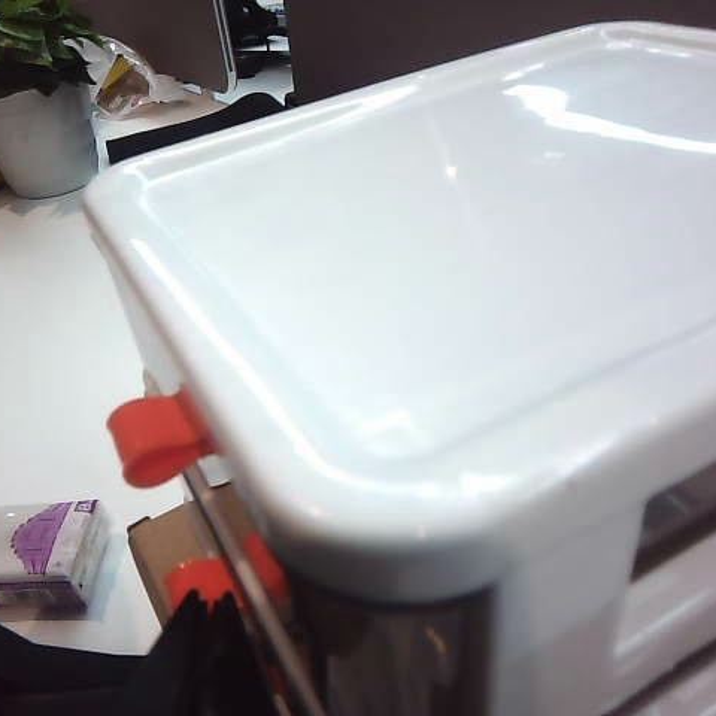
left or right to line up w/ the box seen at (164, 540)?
left
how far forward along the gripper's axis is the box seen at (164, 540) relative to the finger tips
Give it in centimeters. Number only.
12.9
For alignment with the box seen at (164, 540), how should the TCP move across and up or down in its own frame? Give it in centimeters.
left by 3.8; down by 12.2
